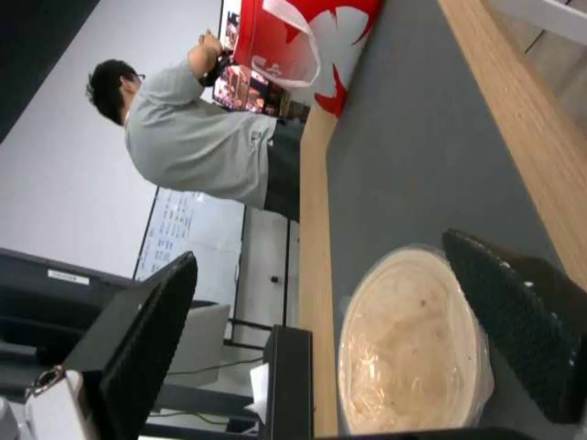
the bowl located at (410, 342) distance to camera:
0.32 m
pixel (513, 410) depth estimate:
0.24 m
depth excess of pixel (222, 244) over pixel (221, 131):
2.04 m
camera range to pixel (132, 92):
1.41 m
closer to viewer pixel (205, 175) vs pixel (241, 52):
pixel (241, 52)
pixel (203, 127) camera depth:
1.39 m
